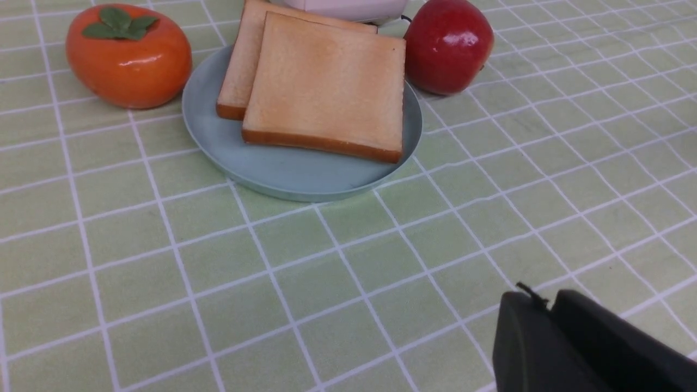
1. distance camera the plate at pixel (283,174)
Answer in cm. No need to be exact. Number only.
36
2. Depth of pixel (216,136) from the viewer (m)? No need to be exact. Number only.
0.37
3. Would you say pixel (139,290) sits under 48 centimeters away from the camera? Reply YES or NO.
YES
